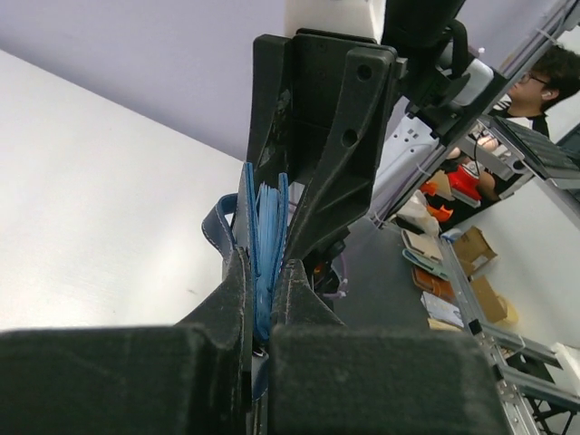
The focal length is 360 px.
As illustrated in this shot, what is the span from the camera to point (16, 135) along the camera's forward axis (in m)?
0.545

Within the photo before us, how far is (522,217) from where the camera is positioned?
2548mm

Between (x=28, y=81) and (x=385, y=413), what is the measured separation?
0.831 meters

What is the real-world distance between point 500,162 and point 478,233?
87.02 inches

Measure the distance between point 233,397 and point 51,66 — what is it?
2.878 feet

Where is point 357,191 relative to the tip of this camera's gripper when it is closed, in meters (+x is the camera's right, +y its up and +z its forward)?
(0.048, 0.038, 0.077)

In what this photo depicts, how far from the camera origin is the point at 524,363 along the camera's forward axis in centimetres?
82.5

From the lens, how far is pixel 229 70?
71.8 centimetres

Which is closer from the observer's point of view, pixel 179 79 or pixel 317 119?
pixel 317 119

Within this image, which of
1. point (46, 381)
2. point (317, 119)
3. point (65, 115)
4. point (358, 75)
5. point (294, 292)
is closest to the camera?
point (46, 381)

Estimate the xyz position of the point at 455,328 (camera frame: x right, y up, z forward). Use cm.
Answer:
(35.7, -23.4, 77.3)

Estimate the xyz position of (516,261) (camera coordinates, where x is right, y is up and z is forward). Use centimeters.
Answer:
(157.6, -27.9, 247.7)

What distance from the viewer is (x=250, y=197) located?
0.148 m

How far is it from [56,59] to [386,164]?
678mm

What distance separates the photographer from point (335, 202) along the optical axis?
0.209m

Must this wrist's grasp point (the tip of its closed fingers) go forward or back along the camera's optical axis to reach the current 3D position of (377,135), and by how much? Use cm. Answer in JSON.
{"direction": "forward", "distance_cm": 5.4}

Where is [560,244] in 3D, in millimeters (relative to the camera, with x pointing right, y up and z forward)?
(1719, -144, 2249)

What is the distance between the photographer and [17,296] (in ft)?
1.287

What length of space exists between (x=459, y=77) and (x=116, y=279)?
0.456 m

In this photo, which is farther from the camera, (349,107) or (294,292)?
(349,107)

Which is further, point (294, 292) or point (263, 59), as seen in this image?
point (263, 59)

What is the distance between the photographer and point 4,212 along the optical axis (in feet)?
1.477

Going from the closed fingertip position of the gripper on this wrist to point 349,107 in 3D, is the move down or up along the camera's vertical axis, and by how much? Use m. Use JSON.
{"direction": "up", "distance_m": 0.079}

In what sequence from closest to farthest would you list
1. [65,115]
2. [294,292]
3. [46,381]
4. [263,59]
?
[46,381] < [294,292] < [263,59] < [65,115]

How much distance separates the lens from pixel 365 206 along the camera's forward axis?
0.772 feet

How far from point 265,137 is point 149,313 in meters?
0.346

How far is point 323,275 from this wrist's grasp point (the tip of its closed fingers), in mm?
534
